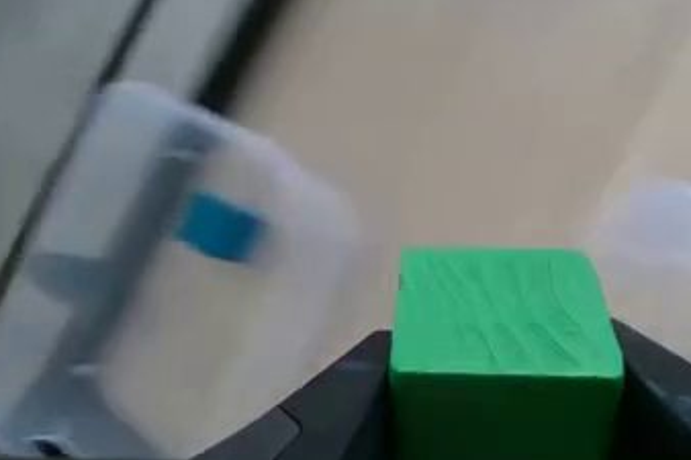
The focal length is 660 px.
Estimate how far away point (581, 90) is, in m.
0.323
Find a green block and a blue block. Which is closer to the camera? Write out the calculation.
Green block: at (497, 385), depth ≈ 8.3 cm
Blue block: at (221, 227), depth ≈ 36.4 cm
Depths: 8.3 < 36.4
Closer to the camera: green block
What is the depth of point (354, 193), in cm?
36.5
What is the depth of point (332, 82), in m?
0.384
